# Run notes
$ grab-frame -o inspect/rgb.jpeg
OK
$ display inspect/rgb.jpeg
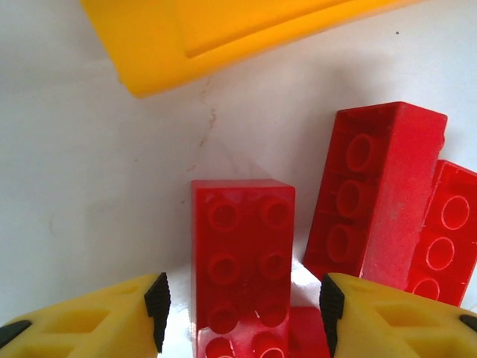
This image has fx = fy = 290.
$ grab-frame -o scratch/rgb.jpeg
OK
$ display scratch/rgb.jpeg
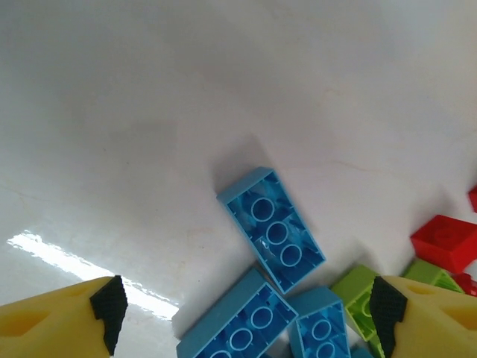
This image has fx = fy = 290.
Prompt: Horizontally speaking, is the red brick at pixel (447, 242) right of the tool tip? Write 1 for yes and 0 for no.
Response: 1

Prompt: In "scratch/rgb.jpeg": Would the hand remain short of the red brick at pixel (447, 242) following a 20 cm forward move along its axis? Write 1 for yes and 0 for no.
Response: 0

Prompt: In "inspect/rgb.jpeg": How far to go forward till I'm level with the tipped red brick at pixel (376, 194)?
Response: 0.8 cm

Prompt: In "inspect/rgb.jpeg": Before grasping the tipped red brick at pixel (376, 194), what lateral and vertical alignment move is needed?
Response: Right by 4.0 cm and up by 3.0 cm

